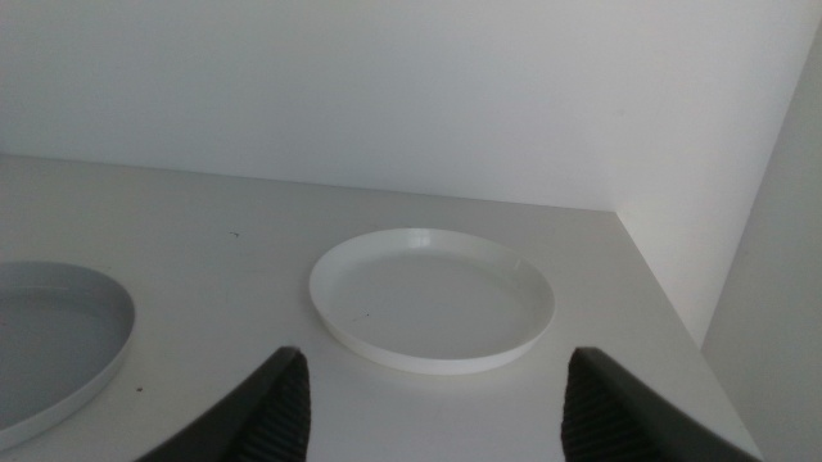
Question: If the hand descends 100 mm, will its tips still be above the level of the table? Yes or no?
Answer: Yes.

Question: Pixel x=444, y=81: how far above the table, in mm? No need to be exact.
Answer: 129

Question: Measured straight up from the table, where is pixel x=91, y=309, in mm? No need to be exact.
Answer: 0

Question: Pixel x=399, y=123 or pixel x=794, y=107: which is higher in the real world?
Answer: pixel x=794, y=107

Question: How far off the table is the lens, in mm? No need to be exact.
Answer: 241

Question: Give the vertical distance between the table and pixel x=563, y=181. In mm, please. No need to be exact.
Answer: 33

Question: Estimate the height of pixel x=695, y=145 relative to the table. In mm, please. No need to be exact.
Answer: 85

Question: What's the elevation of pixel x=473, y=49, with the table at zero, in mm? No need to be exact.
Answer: 164

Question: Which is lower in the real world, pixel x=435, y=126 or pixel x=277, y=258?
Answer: pixel x=277, y=258

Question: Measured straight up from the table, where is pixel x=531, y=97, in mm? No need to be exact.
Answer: 121

